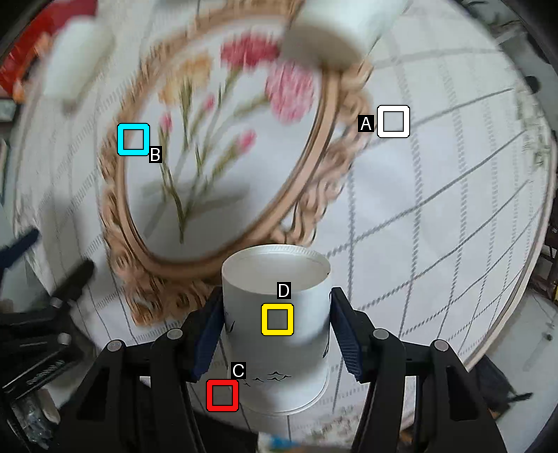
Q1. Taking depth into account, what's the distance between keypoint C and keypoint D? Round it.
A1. About 0.17 meters.

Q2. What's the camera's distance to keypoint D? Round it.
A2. About 0.08 meters.

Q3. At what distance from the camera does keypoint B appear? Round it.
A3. About 0.12 meters.

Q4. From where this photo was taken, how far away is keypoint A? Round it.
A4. About 0.11 meters.

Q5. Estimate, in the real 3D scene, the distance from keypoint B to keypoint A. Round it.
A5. About 0.18 meters.

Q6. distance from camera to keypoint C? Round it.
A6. About 0.17 meters.

